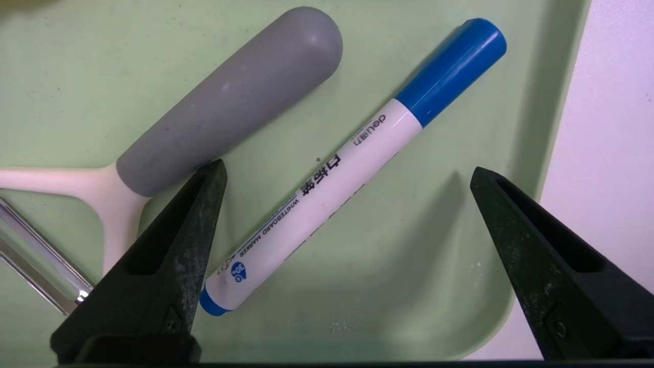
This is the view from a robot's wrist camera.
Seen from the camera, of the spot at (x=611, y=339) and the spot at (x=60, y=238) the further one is the spot at (x=60, y=238).
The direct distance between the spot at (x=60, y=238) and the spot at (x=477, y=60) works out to 17.1 centimetres.
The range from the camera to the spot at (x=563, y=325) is 7.6 centimetres.
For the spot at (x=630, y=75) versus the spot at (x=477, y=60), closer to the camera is the spot at (x=477, y=60).
